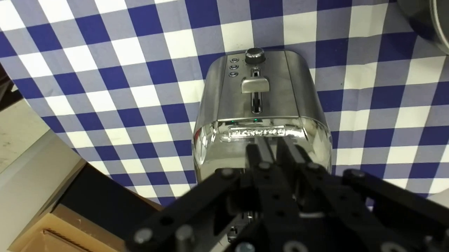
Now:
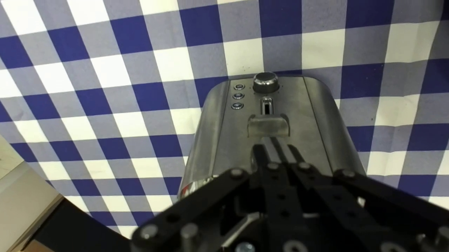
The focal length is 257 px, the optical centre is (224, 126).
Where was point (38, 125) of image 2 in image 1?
[66, 100]
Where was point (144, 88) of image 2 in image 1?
[156, 65]
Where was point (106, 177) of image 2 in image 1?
[124, 143]
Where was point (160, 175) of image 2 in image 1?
[171, 139]
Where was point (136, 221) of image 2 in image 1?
[150, 181]
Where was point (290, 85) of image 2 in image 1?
[274, 57]
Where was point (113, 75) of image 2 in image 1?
[130, 55]
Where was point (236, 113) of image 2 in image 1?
[232, 79]
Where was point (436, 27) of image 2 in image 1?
[386, 8]
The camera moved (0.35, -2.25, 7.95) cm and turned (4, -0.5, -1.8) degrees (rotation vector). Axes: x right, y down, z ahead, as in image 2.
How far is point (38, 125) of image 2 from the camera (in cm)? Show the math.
Same point in image 1: (66, 100)
Lens distortion: small
With the camera's turn undone = (66, 100) rotated by (-4, 0.5, 1.8) degrees = (70, 113)
Shift in x = 70 − 38 = 32 px
Pixels from centre = 70 − 224 = -154 px
Depth = (focal length × move right − pixels from centre × move ahead) ÷ shift = (257 × 0.35 − (-154) × 7.95) ÷ 32 = (89.95 − (-1224.3)) ÷ 32 = 1314.25 ÷ 32 = 41.1 cm
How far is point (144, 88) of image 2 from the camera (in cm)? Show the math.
Same point in image 1: (156, 65)
Lens distortion: small
With the camera's turn undone = (156, 65) rotated by (-4, 0.5, 1.8) degrees = (161, 82)
Shift in x = 161 − 144 = 17 px
Pixels from centre = 161 − 224 = -63 px
Depth = (focal length × move right − pixels from centre × move ahead) ÷ shift = (257 × 0.35 − (-63) × 7.95) ÷ 17 = (89.95 − (-500.85)) ÷ 17 = 590.8 ÷ 17 = 34.8 cm
